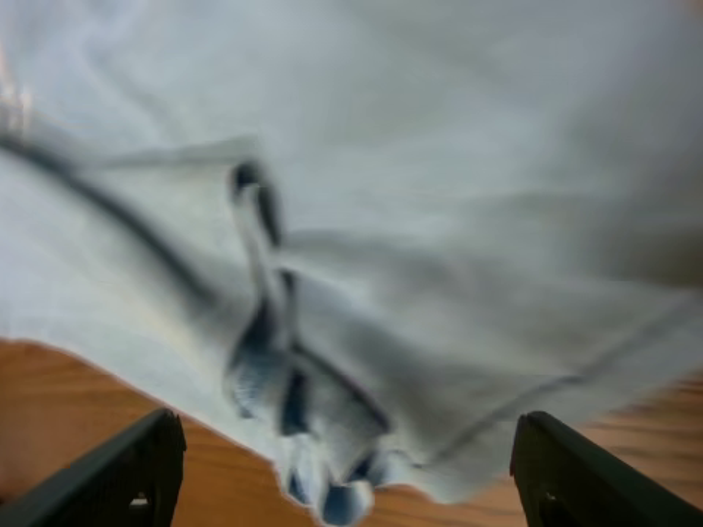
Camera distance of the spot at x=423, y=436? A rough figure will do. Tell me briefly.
From the viewpoint of this photo, the spot at x=423, y=436 is 16 cm away.

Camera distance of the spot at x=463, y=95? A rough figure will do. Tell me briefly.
From the viewpoint of this photo, the spot at x=463, y=95 is 12 cm away.

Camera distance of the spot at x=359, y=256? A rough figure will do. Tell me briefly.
From the viewpoint of this photo, the spot at x=359, y=256 is 15 cm away.

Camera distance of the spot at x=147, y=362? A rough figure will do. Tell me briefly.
From the viewpoint of this photo, the spot at x=147, y=362 is 24 cm away.

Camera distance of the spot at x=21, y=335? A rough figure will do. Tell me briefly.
From the viewpoint of this photo, the spot at x=21, y=335 is 31 cm away.

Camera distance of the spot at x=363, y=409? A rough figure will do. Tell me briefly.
From the viewpoint of this photo, the spot at x=363, y=409 is 17 cm away.

